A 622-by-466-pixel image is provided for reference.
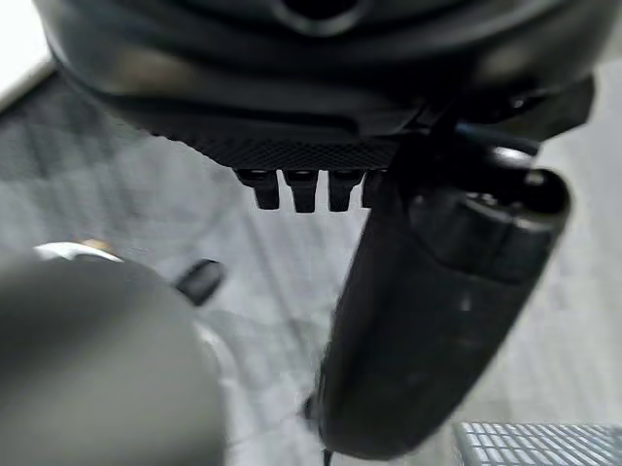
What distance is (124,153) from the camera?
23.84 inches

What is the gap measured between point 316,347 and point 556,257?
1.969ft

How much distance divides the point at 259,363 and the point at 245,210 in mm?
320

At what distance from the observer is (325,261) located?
0.638 m

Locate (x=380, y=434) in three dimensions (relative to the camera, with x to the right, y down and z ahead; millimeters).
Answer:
(13, 46, 72)

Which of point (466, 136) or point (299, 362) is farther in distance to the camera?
point (299, 362)

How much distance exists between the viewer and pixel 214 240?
61.3 centimetres

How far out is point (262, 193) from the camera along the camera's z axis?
0.150 metres

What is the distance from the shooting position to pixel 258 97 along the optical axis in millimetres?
50

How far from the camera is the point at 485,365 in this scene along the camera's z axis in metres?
0.059

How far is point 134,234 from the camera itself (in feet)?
1.958

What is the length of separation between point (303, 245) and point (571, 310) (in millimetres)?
647

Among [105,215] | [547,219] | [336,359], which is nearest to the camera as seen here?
[547,219]

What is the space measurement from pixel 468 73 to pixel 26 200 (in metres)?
0.815

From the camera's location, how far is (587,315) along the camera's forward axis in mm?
700

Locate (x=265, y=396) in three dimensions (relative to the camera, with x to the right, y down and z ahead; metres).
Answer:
(-0.122, 0.311, 0.604)

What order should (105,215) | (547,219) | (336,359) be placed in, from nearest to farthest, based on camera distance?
(547,219) → (336,359) → (105,215)

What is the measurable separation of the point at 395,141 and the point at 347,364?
1.98 inches

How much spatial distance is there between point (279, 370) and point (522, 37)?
0.653 m

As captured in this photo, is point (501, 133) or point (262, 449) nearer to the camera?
point (501, 133)

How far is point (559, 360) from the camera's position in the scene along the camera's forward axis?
68.2 cm

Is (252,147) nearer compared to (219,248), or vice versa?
(252,147)

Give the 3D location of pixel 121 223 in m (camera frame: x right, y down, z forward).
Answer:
(-0.409, -0.042, 0.596)
